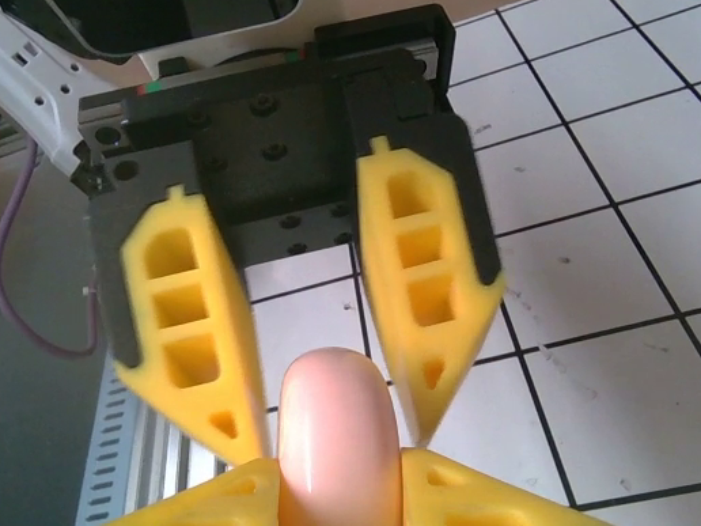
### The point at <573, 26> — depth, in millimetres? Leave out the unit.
548

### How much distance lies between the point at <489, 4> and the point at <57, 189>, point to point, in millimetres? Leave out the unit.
548

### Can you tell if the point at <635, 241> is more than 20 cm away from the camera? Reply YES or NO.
YES

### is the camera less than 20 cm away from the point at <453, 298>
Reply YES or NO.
YES

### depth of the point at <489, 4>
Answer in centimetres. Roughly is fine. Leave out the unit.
61

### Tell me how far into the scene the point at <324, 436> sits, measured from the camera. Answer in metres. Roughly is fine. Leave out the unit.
0.08

